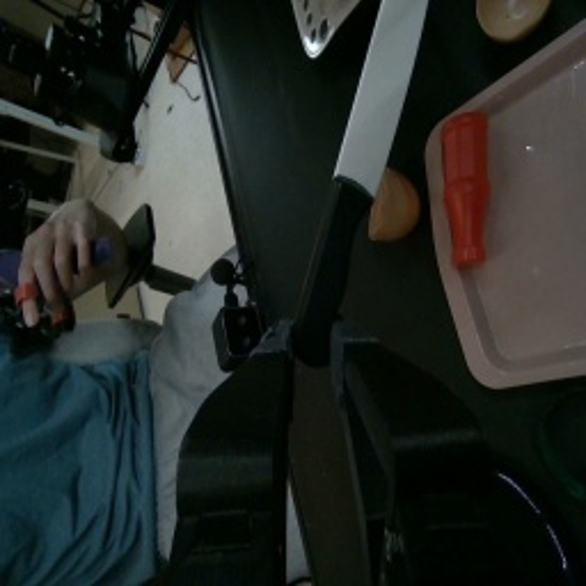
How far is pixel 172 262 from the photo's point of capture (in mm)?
1738

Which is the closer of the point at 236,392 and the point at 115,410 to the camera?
the point at 236,392

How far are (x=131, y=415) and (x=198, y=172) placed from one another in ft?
3.75

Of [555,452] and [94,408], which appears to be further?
[94,408]

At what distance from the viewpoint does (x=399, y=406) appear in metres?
0.08

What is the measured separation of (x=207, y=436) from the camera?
75 mm

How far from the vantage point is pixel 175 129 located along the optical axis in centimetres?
183.6

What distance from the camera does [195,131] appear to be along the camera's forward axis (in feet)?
5.53

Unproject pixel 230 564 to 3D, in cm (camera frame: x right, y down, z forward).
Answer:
(-1.2, 3.7, 6.5)

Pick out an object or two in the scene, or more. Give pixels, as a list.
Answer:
- handle (323,248)

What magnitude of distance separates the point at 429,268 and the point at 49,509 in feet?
2.07

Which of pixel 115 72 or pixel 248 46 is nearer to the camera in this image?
pixel 248 46

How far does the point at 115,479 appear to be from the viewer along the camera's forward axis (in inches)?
23.94

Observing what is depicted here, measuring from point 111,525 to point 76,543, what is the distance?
5.0 cm

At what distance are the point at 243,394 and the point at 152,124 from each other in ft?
7.32

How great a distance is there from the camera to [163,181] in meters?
1.88

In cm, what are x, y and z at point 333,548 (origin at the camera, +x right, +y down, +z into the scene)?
(3.3, 16.4, 30.5)

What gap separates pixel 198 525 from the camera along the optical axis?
6.9cm
